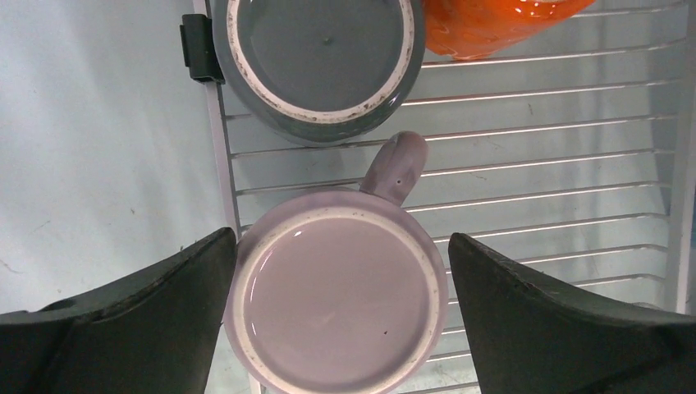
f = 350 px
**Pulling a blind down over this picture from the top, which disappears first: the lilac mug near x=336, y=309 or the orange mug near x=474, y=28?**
The orange mug.

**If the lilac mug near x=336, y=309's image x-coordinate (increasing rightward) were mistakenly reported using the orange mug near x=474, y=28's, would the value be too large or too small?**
Too large.

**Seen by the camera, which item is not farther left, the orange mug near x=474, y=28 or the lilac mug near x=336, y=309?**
The orange mug.

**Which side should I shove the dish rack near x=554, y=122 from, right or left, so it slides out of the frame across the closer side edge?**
Left.

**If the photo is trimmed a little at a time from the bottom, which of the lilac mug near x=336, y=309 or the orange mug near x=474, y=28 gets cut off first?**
The lilac mug.

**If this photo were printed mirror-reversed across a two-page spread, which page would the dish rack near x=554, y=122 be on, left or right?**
Left.

